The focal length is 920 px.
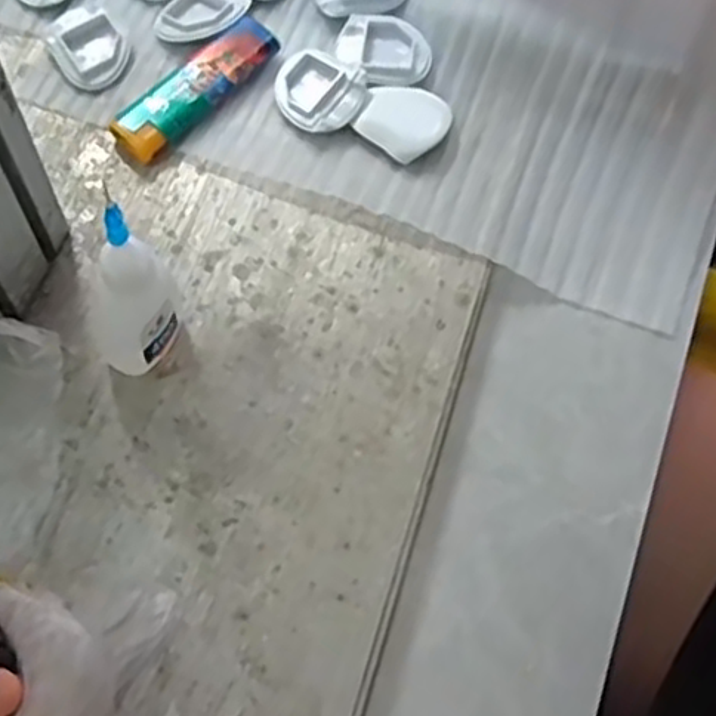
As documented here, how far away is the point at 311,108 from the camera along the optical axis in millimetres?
373

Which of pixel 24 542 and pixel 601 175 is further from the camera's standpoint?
pixel 601 175

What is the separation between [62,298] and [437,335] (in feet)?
0.467

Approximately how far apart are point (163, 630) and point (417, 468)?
0.103 metres

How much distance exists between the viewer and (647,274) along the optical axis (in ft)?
1.238

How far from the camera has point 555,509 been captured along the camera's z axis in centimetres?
33.6

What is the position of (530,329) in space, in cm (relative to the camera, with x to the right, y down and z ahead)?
(6.6, -1.1, 36.3)

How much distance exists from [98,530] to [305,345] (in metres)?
0.099

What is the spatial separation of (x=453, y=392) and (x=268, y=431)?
2.71 inches

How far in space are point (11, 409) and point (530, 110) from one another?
23.8cm

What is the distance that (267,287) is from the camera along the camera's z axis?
349 millimetres

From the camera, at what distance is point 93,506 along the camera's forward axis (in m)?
0.312

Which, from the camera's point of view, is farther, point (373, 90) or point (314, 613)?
point (373, 90)

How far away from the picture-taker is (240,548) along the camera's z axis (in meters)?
0.310

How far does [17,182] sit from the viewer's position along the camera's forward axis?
0.296 metres

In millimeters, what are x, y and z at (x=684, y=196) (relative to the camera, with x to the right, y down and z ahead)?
(134, -67, 391)

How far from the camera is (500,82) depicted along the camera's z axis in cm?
38.5

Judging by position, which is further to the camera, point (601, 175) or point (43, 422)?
point (601, 175)

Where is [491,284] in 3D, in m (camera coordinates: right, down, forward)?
(0.052, -0.029, 0.365)

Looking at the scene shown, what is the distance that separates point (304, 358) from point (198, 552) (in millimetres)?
80

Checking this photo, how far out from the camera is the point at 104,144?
369 millimetres
